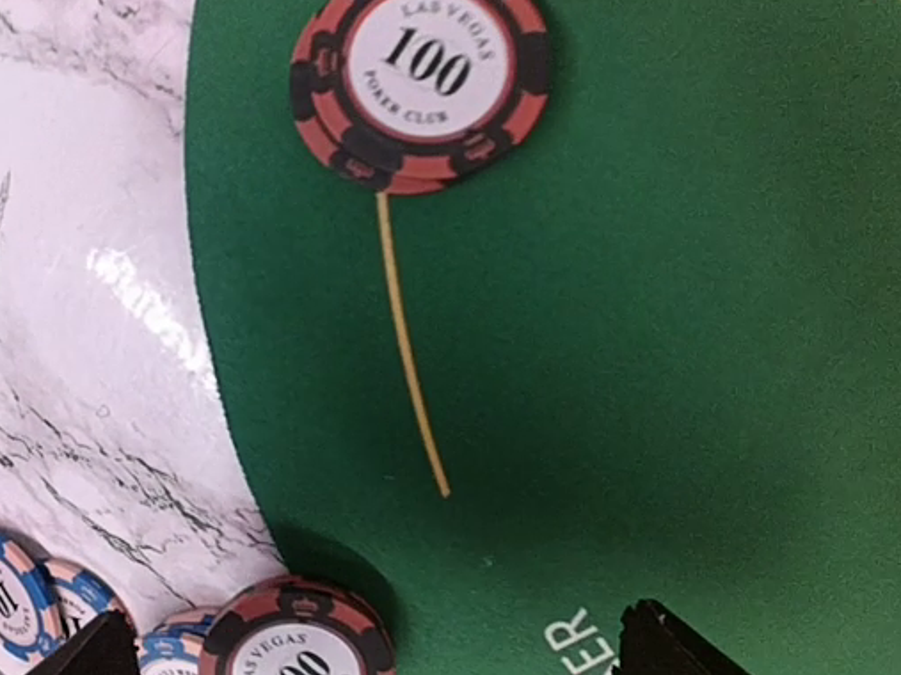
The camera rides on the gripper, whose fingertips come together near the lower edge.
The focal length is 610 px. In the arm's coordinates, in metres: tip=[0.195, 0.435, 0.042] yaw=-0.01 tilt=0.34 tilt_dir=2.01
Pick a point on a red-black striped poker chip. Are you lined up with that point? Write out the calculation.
Red-black striped poker chip: pixel (295, 663)
Spot straight below the gripper: (399, 575)
Offset right in the image ≈ -0.019 m
Offset up in the image ≈ -0.014 m
Image right, in the arm's axes = (cos(yaw), sin(yaw)) = (cos(-0.01), sin(-0.01)) = (1.000, -0.010)
Image up, in the arm's axes = (-sin(yaw), cos(yaw)) = (0.010, 1.000)
Move = offset right × image right + offset up × image up = -0.019 × (1.000, -0.010) + (-0.014) × (0.010, 1.000) = (-0.019, -0.014) m
Target = tip + move = (0.195, 0.435) + (-0.019, -0.014) = (0.176, 0.421) m
Length of the move = √((-0.019)² + (-0.014)²) = 0.024 m
Lined up (within 0.02 m)? 0.024 ≥ 0.02, so no
